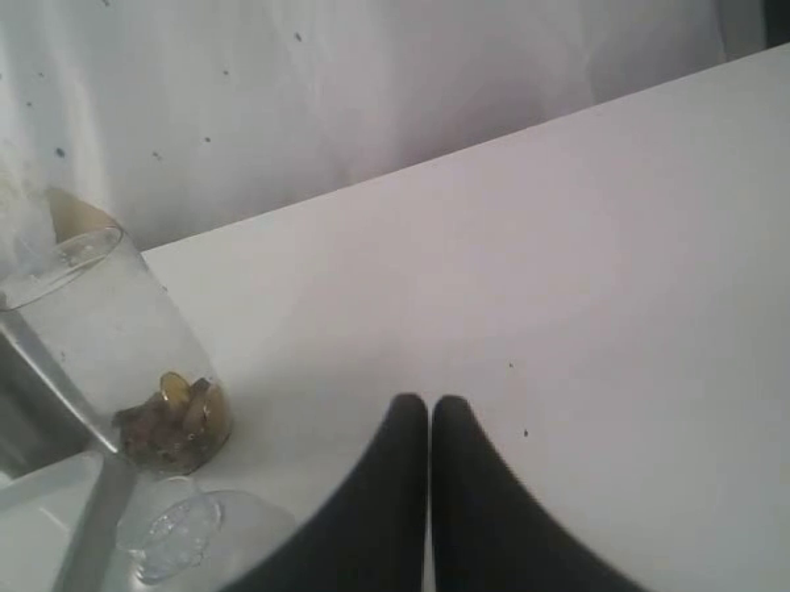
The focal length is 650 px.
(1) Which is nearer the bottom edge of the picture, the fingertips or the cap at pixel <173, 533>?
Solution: The cap at pixel <173, 533> is nearer the bottom of the picture than the fingertips.
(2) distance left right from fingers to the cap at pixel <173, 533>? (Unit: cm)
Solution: Maybe 14.4 cm to the left.
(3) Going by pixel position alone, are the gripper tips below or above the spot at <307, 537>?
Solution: The gripper tips appear above the spot at <307, 537> in the photo.
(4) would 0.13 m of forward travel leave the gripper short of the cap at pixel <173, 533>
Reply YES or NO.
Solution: YES
